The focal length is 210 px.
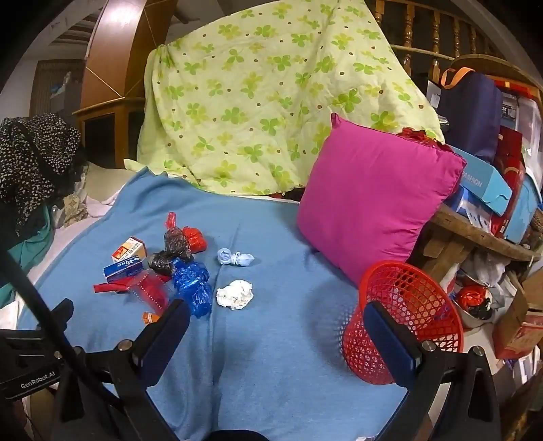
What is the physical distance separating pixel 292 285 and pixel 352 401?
0.927 feet

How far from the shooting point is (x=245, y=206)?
765 millimetres

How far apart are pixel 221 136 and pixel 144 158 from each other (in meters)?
0.480

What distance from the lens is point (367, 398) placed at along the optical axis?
0.855 ft

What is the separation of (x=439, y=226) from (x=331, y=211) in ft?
1.003

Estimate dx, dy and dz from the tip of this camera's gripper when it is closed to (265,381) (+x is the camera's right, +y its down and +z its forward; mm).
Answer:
(-16, 186, 144)

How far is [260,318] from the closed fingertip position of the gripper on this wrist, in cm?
27.0

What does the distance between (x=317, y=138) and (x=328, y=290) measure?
621mm

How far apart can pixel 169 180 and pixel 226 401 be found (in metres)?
0.739

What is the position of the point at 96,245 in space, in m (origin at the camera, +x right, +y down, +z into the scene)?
(-0.520, 0.017, 0.441)

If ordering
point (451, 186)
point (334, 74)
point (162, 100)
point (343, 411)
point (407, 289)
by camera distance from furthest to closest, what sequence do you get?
1. point (162, 100)
2. point (334, 74)
3. point (407, 289)
4. point (451, 186)
5. point (343, 411)

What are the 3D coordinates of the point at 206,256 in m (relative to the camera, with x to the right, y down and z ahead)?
(-0.166, 0.042, 0.489)

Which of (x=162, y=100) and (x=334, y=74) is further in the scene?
(x=162, y=100)

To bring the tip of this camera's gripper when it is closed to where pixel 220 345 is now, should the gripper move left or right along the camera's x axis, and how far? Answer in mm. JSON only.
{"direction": "left", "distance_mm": 91}

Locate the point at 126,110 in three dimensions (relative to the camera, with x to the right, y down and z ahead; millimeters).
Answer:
(-770, -672, 719)

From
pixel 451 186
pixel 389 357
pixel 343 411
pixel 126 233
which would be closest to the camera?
pixel 389 357

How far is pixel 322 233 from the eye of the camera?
51.5 centimetres

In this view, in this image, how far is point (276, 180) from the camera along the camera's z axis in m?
0.967

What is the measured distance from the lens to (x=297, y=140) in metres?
0.891

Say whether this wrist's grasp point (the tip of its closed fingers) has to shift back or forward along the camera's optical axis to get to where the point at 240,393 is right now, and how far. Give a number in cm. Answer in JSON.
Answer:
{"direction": "forward", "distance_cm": 12.1}

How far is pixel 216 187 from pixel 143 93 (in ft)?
2.579

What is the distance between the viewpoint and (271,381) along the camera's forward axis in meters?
0.275

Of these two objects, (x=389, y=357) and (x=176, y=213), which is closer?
(x=389, y=357)

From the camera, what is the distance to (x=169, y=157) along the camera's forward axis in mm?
949

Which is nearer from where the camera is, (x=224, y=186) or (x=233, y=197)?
(x=233, y=197)

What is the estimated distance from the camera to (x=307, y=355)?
324 millimetres

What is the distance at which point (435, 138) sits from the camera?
18.27 inches
